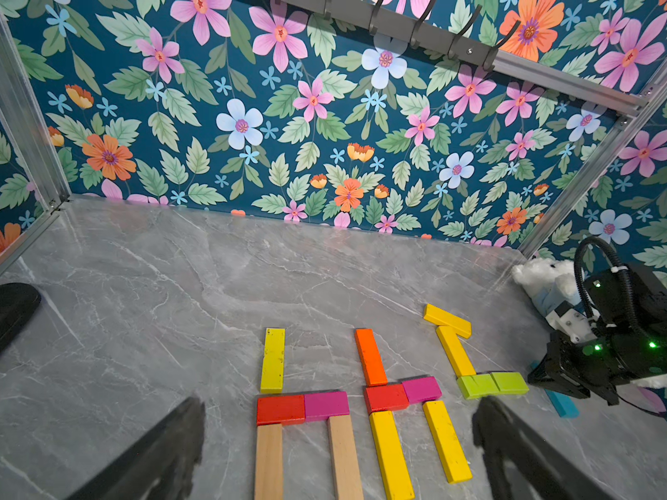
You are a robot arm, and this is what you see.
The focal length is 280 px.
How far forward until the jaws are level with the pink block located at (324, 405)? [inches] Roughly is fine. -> 7 inches
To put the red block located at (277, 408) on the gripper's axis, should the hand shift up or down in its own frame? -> Down
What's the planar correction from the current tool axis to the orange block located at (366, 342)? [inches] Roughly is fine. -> Right: 1 inch, down: 10 inches
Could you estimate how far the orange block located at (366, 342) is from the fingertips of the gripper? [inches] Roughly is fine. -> 15 inches
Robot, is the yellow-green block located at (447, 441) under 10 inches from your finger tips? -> No
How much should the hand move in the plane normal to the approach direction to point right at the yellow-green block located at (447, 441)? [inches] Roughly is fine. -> Right: 5 inches, down: 12 inches
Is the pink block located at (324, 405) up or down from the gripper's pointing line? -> Down
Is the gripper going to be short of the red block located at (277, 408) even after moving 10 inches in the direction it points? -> No
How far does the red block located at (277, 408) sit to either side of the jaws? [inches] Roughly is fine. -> Left: 3 inches
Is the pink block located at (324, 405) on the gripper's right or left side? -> Left
